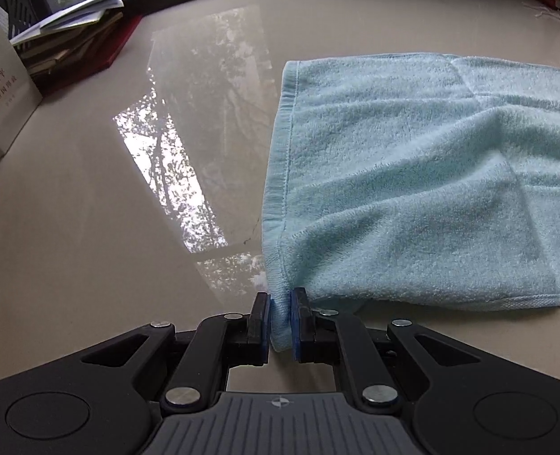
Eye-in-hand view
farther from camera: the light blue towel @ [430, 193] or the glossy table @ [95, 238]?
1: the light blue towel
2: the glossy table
2
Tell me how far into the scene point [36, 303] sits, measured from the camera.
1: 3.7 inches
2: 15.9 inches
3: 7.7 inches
3
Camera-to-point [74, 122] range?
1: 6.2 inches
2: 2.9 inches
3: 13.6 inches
3
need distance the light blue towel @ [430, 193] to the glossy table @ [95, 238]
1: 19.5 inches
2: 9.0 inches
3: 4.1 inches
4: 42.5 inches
2
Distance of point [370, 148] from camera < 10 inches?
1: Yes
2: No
1
